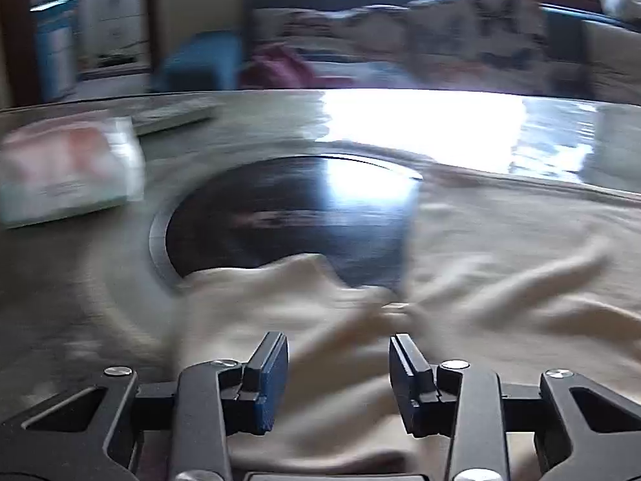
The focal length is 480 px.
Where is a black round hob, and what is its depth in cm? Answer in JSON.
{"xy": [284, 220], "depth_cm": 36.7}
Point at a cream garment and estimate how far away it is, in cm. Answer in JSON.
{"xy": [562, 278], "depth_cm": 29.0}
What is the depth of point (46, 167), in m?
0.331
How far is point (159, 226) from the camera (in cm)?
35.4
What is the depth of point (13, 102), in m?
1.955
